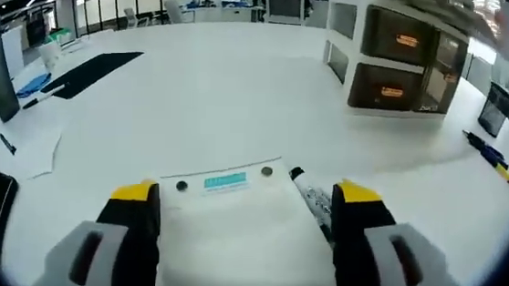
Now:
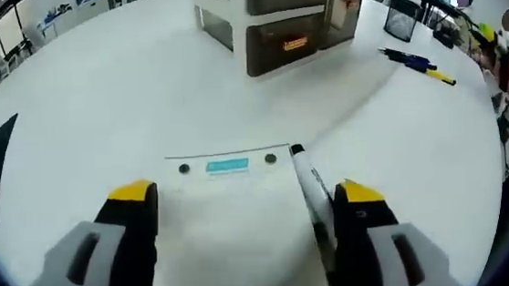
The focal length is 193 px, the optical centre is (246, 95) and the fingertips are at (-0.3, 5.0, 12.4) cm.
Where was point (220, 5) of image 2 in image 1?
[344, 43]
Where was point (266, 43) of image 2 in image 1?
[369, 81]
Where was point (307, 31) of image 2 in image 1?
[404, 86]
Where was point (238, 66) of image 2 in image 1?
[343, 94]
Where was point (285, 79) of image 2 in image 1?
[377, 121]
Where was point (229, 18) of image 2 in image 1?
[348, 54]
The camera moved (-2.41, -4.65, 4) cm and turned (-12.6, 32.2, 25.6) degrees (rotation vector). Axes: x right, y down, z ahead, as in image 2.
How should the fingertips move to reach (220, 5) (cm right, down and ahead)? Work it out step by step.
Same point in image 1: (344, 43)
Lens distortion: too large to triangulate
Depth: about 19.7 cm
Right of the camera: about -3.0 cm
Down from the camera: about -10.0 cm
From the fingertips = (right, down, depth) - fingertips = (-3.0, -10.0, 19.7) - (-0.3, 5.0, 12.4) = (-2.7, -15.0, 7.3) cm
Between the fingers? no
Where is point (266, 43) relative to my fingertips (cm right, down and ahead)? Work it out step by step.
Same point in image 1: (369, 81)
Lens distortion: too large to triangulate
Depth: about 18.6 cm
Right of the camera: about 2.0 cm
Down from the camera: about -5.2 cm
From the fingertips = (right, down, depth) - fingertips = (2.0, -5.2, 18.6) - (-0.3, 5.0, 12.4) = (2.3, -10.2, 6.2) cm
Between the fingers? no
